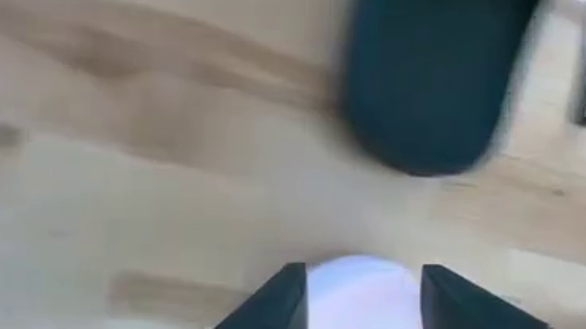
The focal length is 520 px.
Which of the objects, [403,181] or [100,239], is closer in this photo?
[100,239]

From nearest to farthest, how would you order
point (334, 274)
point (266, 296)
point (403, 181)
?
point (266, 296) → point (334, 274) → point (403, 181)

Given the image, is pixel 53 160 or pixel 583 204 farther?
pixel 583 204

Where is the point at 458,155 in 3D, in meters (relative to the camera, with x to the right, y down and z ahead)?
(0.070, -0.004, 0.214)

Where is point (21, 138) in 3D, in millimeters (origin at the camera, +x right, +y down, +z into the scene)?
(-101, -9, 200)

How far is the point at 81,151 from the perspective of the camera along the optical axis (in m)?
0.20

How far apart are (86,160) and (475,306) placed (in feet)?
0.55

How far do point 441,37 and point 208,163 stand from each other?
0.353 ft

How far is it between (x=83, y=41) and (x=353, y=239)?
5.33 inches

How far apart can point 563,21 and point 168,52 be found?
19.3 cm

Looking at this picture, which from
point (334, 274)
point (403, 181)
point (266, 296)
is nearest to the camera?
point (266, 296)

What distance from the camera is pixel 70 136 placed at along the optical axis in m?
0.20

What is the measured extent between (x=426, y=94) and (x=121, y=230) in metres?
0.13

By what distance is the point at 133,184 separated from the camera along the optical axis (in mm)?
208

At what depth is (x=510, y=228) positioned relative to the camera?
0.804ft

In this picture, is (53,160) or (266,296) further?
(53,160)

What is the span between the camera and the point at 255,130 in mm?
219

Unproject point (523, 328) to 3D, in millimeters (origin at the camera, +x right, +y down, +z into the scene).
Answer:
(34, 24, 72)

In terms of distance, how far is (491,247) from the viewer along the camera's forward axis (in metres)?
0.24

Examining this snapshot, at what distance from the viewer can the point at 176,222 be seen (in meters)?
0.21

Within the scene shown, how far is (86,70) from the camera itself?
0.674ft

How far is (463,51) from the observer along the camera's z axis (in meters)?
0.21

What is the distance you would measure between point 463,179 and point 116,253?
0.513ft
